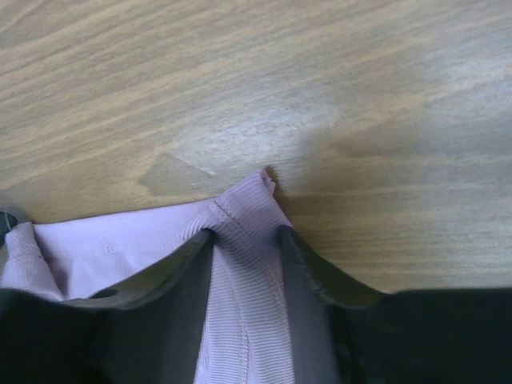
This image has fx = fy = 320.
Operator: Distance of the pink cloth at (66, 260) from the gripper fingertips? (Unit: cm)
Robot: 14
